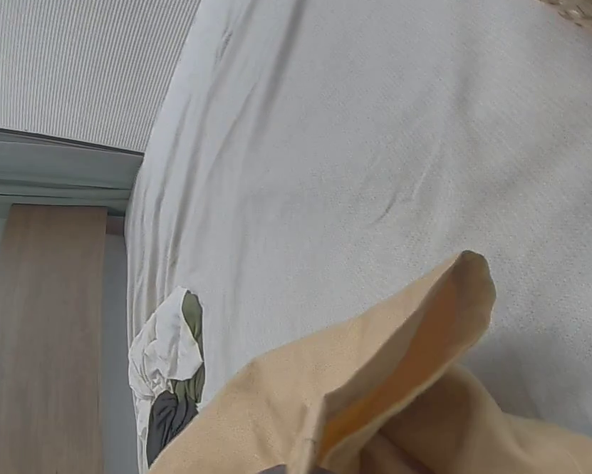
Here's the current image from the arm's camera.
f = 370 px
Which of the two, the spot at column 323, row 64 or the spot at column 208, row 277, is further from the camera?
the spot at column 208, row 277

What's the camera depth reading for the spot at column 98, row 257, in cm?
126.6 cm

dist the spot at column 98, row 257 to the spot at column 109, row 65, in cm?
67.5 cm

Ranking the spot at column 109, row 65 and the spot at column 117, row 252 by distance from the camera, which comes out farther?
the spot at column 117, row 252

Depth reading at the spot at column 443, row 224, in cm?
20.7 cm

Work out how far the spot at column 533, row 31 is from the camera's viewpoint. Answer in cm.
16.5 cm

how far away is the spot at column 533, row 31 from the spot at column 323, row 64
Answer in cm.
20.8 cm

